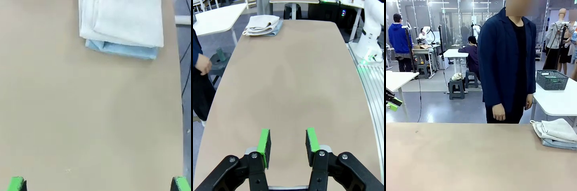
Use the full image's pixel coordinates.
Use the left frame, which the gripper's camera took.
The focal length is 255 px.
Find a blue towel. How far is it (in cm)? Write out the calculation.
Pixel: (122, 50)
Endpoints: (86, 45), (157, 54)
Apparent span = sqrt((157 - 86)**2 + (54 - 45)**2) = 72 px
Physical span ~ 16.5 cm
Distance = focal length * physical span / apparent span = 255 * 16.5 / 72 = 58.4 cm
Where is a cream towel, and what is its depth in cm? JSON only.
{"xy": [122, 7], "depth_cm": 55.0}
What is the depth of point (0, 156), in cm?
57.0
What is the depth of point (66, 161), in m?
0.571
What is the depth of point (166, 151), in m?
0.573
